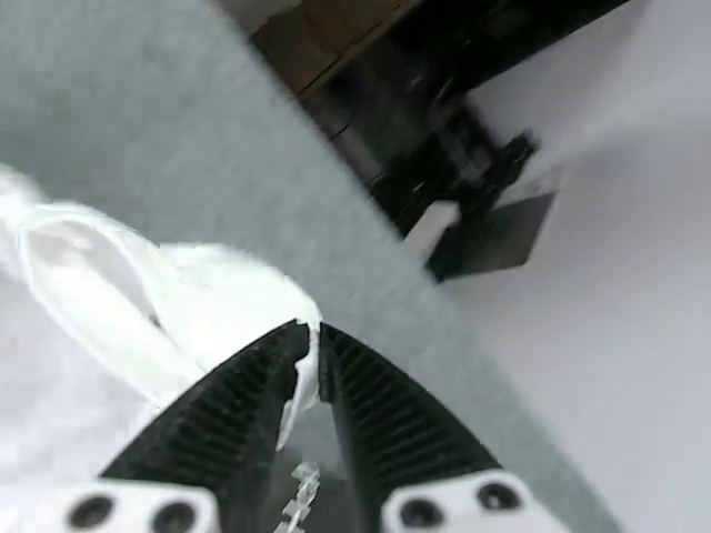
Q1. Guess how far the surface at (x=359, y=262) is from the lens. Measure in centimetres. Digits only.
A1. 40.7

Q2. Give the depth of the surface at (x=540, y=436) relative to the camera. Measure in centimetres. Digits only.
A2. 48.6

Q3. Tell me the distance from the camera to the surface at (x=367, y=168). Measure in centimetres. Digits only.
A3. 134.4

